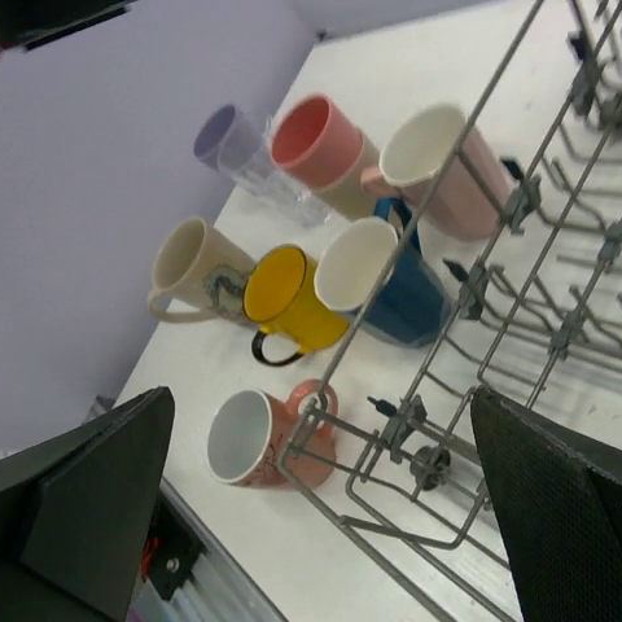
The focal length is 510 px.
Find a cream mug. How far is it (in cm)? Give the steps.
Location: (202, 271)
Edges: (153, 266), (247, 275)
Apparent size = sqrt((247 - 153)^2 + (275 - 266)^2) = 94 px
True size: about 10.8 cm
Depth = focal length * true size / apparent size = 510 * 10.8 / 94 = 58.6 cm
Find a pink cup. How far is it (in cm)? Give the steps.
Location: (315, 145)
Edges: (288, 171), (344, 115)
Apparent size = sqrt((344 - 288)^2 + (171 - 115)^2) = 79 px
True size: about 7.0 cm
Depth = focal length * true size / apparent size = 510 * 7.0 / 79 = 45.2 cm
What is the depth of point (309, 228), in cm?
65.8
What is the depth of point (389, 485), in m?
0.371
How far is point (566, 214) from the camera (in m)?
0.398
